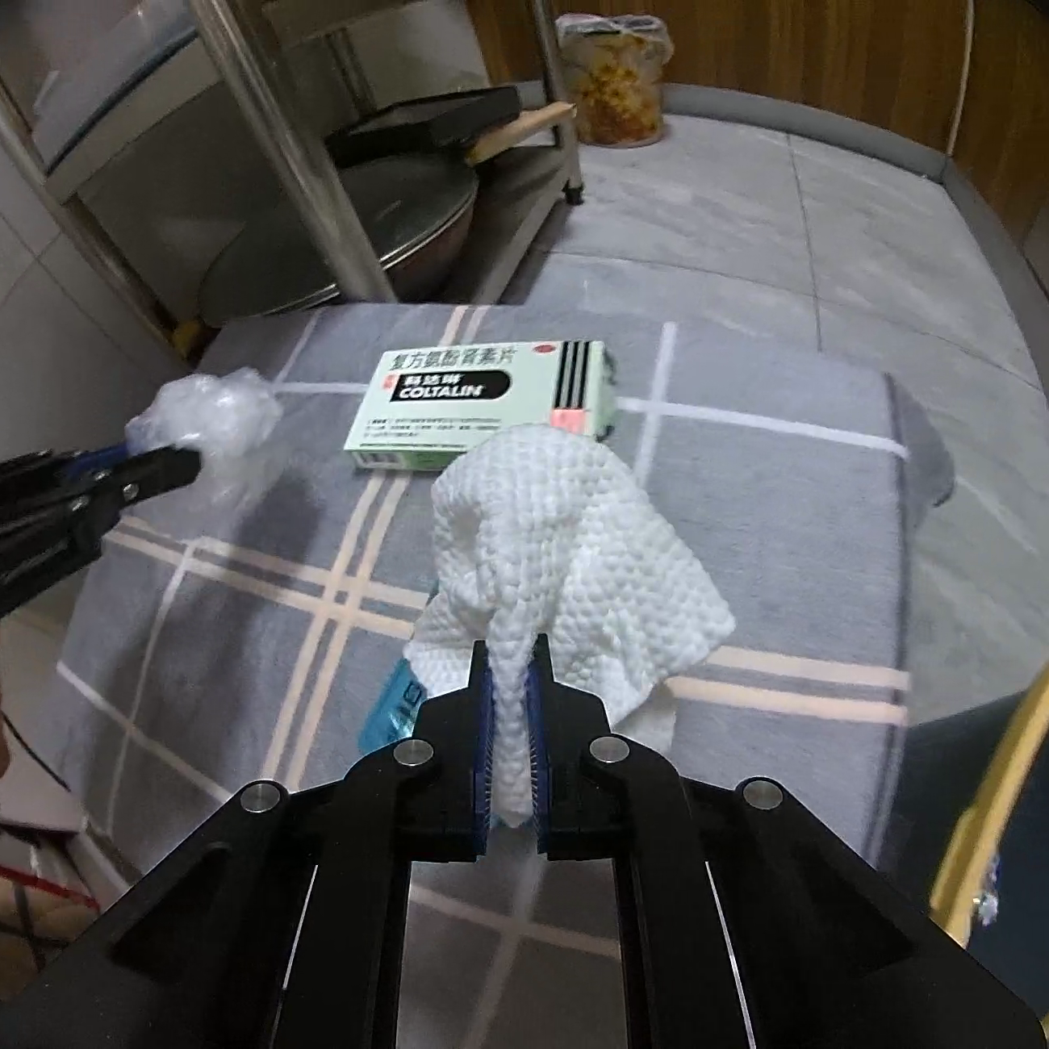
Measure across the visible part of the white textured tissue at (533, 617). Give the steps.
True span ≈ 8.2 cm
Endpoints: (419, 681), (679, 536)
Apparent span = √((679 − 419)² + (681 − 536)²) = 298 px
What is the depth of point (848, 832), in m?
0.138
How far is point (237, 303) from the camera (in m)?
0.382
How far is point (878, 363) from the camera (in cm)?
48.3
